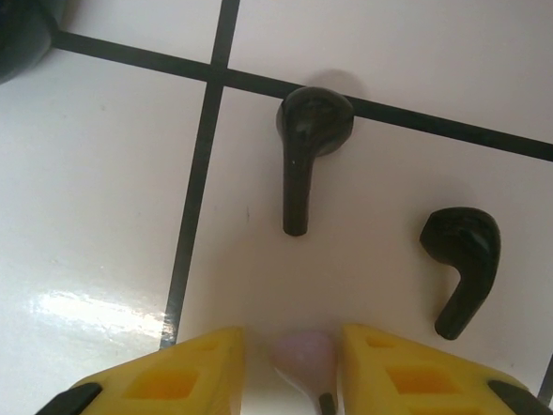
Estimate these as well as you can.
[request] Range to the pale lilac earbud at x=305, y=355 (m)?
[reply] around 0.090 m
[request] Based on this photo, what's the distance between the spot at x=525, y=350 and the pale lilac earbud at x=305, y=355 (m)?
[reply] around 0.058 m
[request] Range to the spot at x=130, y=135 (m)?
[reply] around 0.087 m
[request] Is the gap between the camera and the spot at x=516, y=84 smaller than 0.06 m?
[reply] no
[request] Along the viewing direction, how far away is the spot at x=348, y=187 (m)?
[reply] around 0.088 m
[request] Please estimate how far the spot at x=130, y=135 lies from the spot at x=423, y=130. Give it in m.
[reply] around 0.068 m
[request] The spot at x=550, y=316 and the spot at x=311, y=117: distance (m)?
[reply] around 0.080 m
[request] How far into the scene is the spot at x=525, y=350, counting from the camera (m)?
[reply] around 0.094 m
